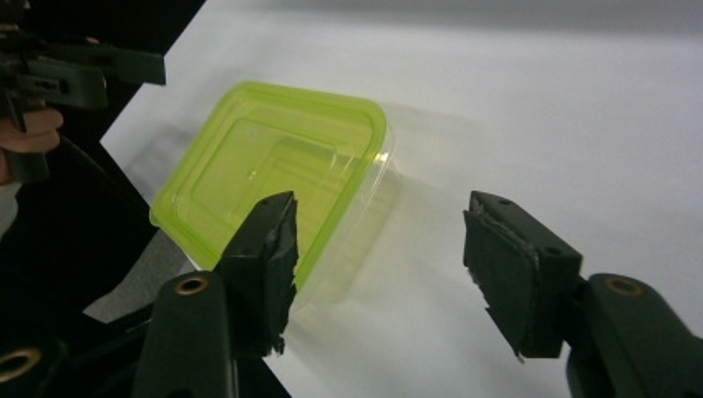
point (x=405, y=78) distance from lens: 237 mm
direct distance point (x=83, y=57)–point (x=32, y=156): 89 mm
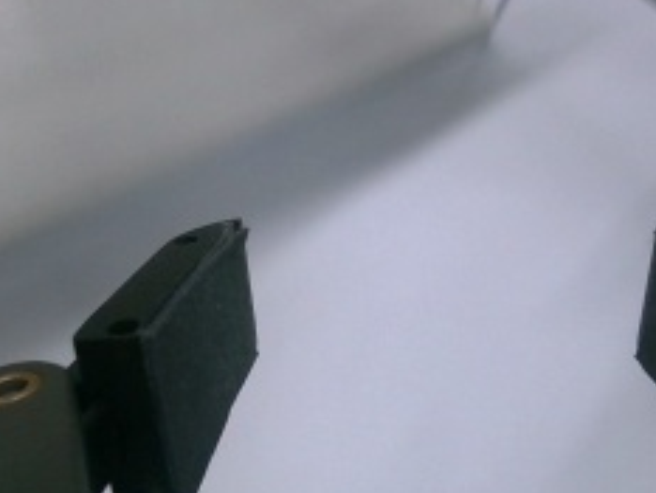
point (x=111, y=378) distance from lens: 76 mm
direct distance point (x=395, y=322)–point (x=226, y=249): 187 mm
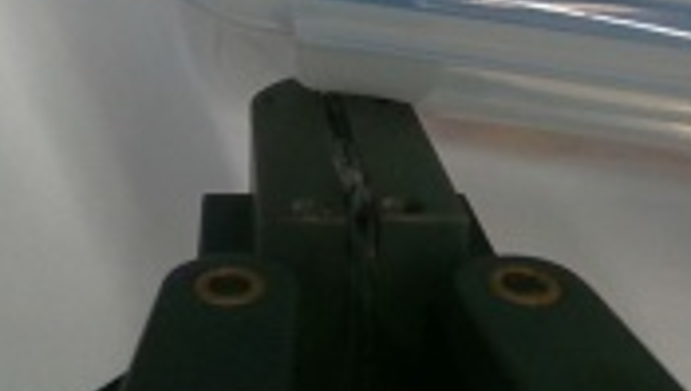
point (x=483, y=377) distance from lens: 68 mm
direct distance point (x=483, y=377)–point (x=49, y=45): 103 mm
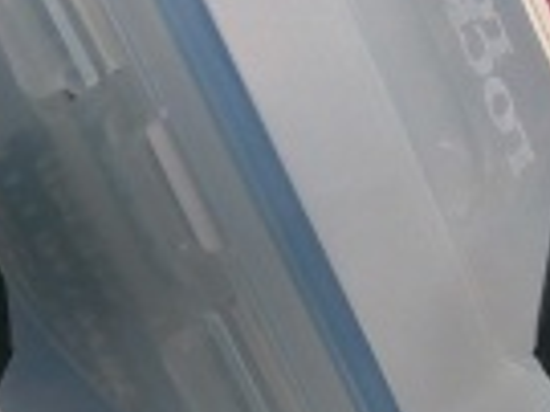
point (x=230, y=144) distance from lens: 80 mm
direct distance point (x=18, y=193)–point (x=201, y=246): 18 mm
